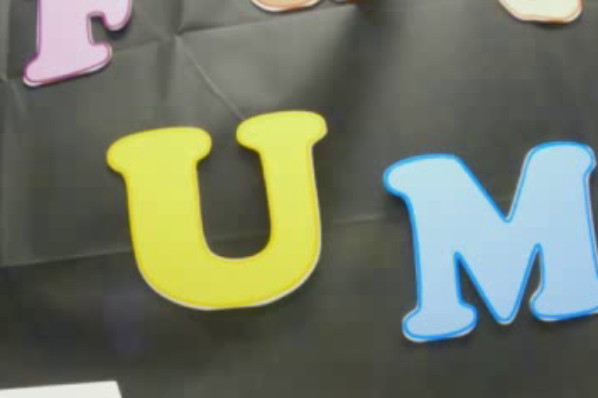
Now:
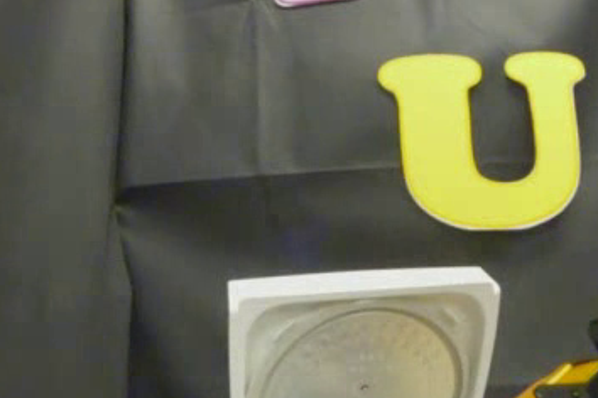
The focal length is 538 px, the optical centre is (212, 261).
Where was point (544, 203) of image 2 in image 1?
[284, 276]
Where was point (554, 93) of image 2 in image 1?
[291, 156]
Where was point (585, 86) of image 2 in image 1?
[331, 143]
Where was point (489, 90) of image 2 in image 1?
[220, 160]
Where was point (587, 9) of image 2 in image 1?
[341, 54]
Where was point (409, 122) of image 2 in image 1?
[138, 203]
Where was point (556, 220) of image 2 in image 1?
[299, 291]
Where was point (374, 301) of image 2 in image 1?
out of view
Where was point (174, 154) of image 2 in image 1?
out of view
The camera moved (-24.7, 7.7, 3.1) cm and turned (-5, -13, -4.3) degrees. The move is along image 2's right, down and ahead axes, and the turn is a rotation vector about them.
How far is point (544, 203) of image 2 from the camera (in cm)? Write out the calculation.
In image 1: (284, 276)
Lens distortion: too large to triangulate
Depth ~ 75.5 cm
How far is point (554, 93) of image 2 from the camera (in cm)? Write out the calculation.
In image 1: (291, 156)
Lens distortion: too large to triangulate
Depth ~ 72.7 cm
